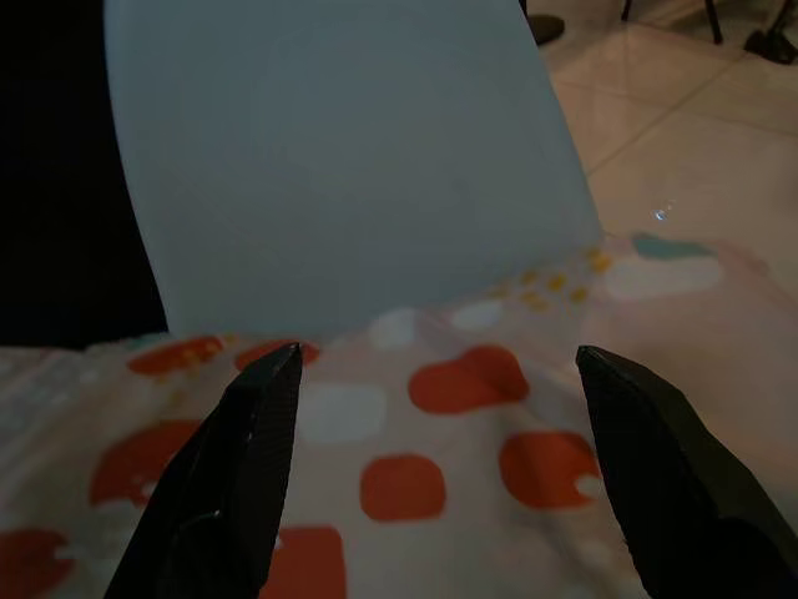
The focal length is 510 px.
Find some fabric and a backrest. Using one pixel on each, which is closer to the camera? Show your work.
Fabric: pixel (447, 479), depth ≈ 27.5 cm
Backrest: pixel (339, 161), depth ≈ 39.2 cm
Comparison: 27.5 < 39.2
Closer: fabric
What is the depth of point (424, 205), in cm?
40.0
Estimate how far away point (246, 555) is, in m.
0.074
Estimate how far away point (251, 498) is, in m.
0.078
